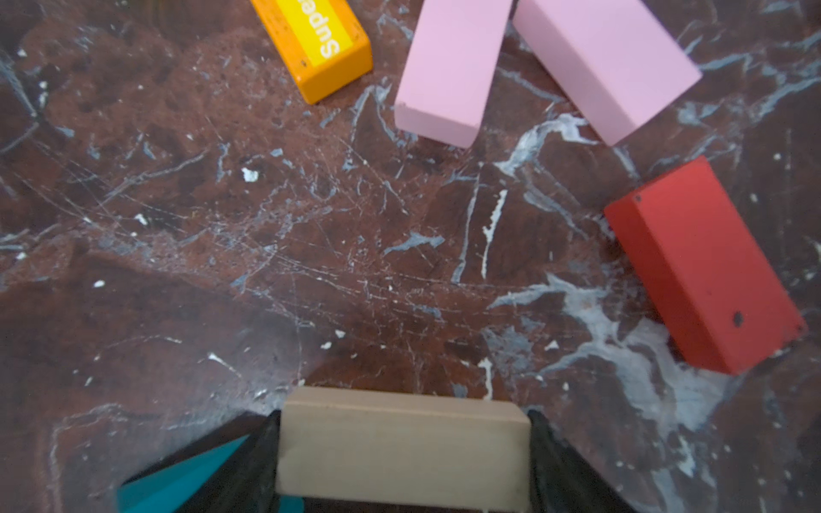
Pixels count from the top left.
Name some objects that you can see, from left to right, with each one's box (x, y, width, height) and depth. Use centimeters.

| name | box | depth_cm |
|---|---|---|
| orange yellow box | [251, 0, 122, 104] | 9.8 |
| pink rectangular block | [395, 0, 117, 147] | 9.6 |
| pink rectangular block | [513, 0, 189, 145] | 9.8 |
| red rectangular block | [605, 157, 202, 217] | 9.2 |

